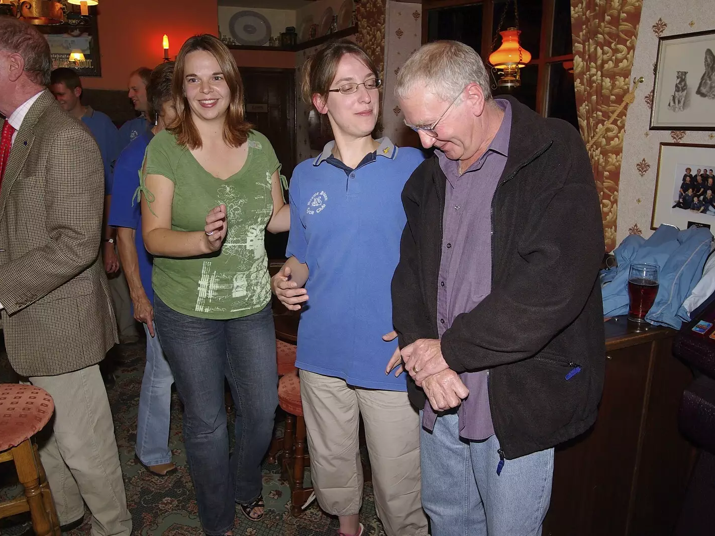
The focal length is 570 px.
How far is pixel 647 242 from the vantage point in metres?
2.18

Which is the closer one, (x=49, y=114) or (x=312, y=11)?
(x=49, y=114)

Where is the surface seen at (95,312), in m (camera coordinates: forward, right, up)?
(1.89, -0.88, -0.15)

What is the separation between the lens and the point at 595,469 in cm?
193

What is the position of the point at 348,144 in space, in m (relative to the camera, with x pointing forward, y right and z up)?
(1.74, -0.03, 0.38)

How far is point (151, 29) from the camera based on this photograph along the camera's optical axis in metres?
6.09

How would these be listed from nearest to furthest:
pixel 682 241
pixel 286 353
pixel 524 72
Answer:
pixel 682 241
pixel 286 353
pixel 524 72

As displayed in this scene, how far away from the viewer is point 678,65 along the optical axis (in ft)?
8.23

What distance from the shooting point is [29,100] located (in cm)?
177

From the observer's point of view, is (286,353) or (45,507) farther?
(286,353)

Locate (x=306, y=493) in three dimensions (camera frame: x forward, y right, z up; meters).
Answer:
(2.34, -0.21, -0.93)

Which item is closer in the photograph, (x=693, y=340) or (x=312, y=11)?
(x=693, y=340)

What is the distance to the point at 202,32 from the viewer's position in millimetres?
6457

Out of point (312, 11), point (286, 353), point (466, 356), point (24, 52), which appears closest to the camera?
point (466, 356)

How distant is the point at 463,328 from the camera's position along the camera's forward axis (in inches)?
50.9

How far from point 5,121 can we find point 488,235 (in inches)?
63.7

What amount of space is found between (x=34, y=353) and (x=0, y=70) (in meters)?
0.88

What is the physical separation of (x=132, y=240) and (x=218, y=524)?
1.18m

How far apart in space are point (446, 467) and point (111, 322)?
4.15ft

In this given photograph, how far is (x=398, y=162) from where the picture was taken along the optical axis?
173 cm

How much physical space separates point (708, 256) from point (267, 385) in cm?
163

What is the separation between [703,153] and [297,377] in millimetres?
1967

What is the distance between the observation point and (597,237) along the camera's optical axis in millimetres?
1243
